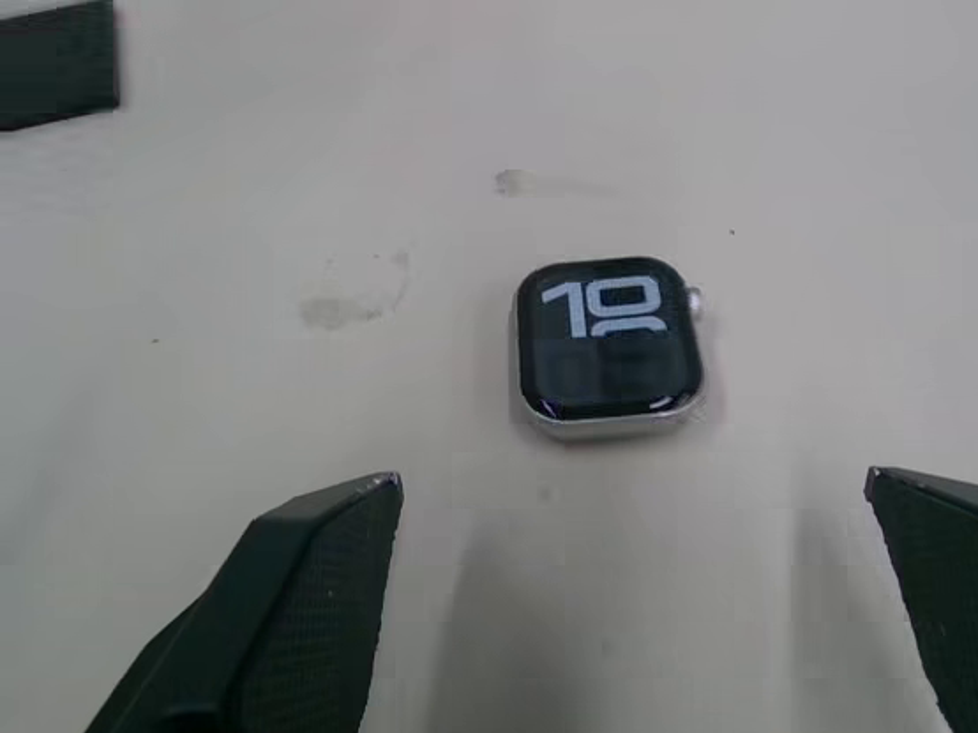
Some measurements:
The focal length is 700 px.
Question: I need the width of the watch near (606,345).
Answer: Probably around 3.5cm.

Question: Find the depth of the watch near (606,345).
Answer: It's roughly 13.3cm from the lens.

